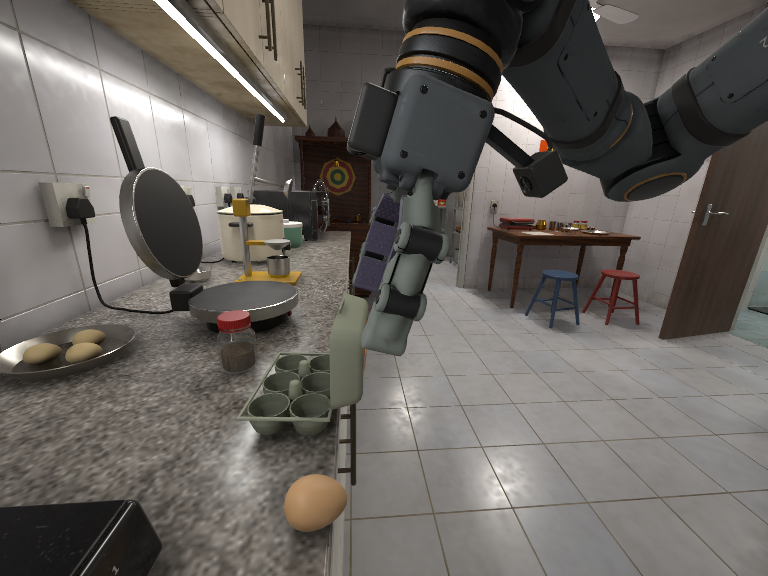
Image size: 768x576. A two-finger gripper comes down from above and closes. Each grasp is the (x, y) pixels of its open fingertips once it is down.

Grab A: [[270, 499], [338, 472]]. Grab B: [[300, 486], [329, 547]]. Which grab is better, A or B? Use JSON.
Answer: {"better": "B", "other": "slips"}

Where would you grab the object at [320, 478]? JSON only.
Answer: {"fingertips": [[289, 484], [346, 547]]}

